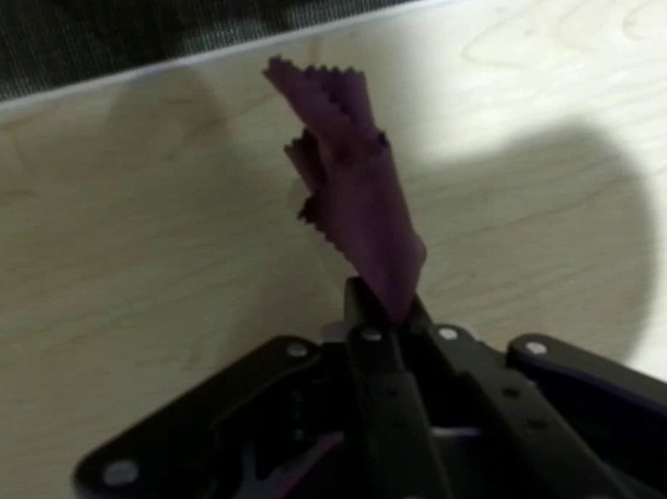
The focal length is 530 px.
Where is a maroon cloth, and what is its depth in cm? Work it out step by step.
Position in the image: (364, 203)
Opposite edges: (305, 68), (394, 323)
Apparent span = √((394 - 305)² + (323 - 68)²) = 270 px
True span ≈ 7.2 cm
Distance = focal length × true span / apparent span = 530 × 7.2 / 270 = 14.1 cm
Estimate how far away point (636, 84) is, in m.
0.190
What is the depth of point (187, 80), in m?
0.166
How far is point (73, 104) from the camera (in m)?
0.163
